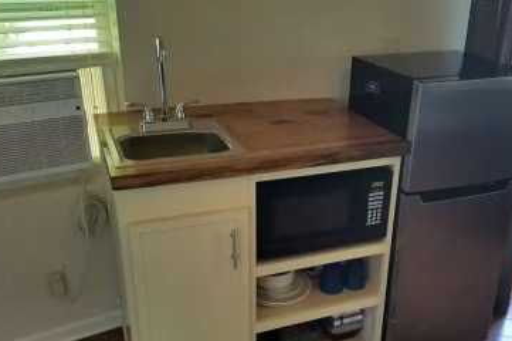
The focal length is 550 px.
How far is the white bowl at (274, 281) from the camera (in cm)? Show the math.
Edge pixels: (257, 284), (295, 276)
Real size ≈ 14.5 cm
Size in pixels = √((295 - 257)² + (284 - 276)²) = 39 px
Distance = focal length × real size / size in pixels = 550 × 14.5 / 39 = 204.5 cm
